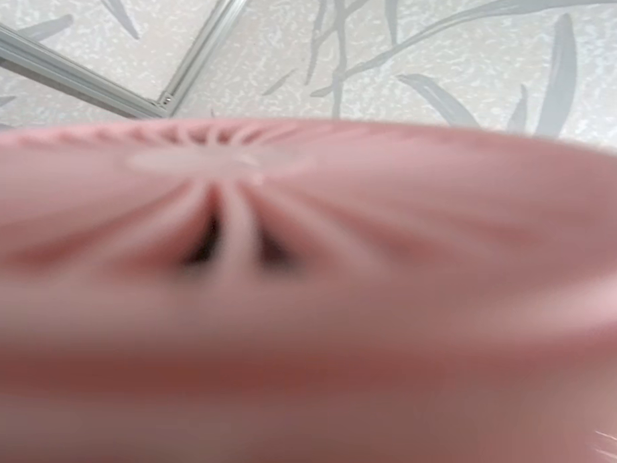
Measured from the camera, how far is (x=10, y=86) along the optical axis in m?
0.57

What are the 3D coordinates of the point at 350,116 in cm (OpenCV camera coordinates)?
(6.4, -18.7, 80.2)

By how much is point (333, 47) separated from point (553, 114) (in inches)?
13.94

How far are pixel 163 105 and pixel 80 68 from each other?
0.24 metres

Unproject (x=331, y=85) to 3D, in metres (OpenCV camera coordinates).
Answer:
(0.032, -0.241, 0.809)

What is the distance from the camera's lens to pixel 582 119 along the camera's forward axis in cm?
72.6

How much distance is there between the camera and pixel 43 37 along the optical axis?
1.867 feet

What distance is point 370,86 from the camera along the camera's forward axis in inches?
31.28

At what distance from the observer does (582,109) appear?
726mm

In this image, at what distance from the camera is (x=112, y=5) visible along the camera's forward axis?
2.069 feet

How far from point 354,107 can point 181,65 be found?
1.101ft

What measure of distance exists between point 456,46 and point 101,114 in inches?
23.68

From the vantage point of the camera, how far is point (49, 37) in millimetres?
574

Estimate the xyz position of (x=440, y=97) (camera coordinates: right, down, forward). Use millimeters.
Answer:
(204, -203, 771)

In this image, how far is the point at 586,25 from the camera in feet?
2.38

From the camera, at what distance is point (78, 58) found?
636mm

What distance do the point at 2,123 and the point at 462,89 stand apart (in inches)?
27.74

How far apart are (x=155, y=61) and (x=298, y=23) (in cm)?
26.7
